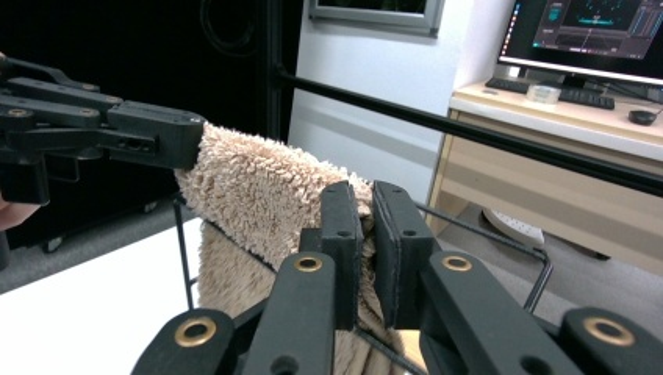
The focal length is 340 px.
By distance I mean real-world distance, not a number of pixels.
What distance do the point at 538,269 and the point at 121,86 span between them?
6.175ft

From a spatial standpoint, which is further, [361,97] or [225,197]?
[361,97]

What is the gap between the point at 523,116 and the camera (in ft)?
3.660

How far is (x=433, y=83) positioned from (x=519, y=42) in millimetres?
488

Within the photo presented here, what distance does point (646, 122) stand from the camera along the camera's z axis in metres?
1.024

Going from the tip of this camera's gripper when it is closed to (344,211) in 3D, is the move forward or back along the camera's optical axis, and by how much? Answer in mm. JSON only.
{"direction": "back", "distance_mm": 22}

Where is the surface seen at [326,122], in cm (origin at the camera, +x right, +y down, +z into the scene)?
(-2.5, -32.9, 173.7)

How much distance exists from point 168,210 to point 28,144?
1.773 m

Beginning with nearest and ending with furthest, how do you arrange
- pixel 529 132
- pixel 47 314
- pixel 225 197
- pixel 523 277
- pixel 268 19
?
pixel 225 197 → pixel 47 314 → pixel 529 132 → pixel 268 19 → pixel 523 277

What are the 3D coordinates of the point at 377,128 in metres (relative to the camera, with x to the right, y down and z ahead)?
(0.212, -0.264, 1.544)

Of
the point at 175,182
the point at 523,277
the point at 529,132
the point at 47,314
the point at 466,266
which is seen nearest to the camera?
the point at 466,266

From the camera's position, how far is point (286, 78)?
1.391m

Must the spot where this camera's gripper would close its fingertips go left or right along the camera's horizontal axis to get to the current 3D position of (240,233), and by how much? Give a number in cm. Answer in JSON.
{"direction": "left", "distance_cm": 4.9}

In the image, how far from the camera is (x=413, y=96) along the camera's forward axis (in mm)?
1359

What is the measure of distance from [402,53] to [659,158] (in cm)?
86.5

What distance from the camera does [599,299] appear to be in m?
1.400

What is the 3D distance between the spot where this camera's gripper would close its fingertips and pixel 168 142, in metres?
0.098

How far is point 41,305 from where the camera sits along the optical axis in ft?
1.436

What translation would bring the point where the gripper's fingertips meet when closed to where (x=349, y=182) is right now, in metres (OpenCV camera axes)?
(-0.002, -0.008, 0.006)

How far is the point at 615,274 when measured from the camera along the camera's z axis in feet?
5.102

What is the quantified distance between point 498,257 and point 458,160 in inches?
21.91

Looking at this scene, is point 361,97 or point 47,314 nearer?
point 47,314

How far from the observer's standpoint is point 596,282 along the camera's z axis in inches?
58.88

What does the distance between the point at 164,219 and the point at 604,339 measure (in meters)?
1.849

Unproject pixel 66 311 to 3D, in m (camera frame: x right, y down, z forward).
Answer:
(-0.340, 0.160, 0.433)

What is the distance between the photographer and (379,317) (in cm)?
8.9
